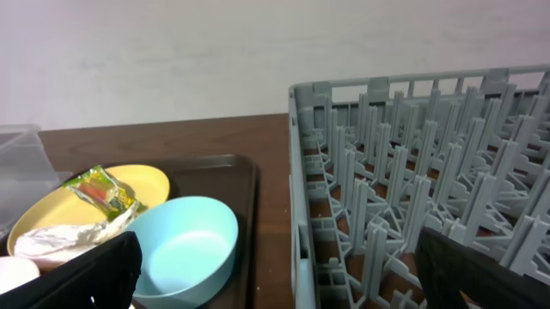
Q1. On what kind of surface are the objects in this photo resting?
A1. The objects are resting on a dark brown, wood-like tabletop.

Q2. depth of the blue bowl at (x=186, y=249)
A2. 30 centimetres.

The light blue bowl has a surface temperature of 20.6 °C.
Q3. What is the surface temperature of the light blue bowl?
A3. The surface temperature of the light blue bowl is 20.6 °C.

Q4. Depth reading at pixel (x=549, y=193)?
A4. 23 centimetres.

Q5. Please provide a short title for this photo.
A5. Dish Rack Beside Tableware

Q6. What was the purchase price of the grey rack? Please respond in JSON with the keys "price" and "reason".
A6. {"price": null, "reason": "The purchase price cannot be determined from the photo."}

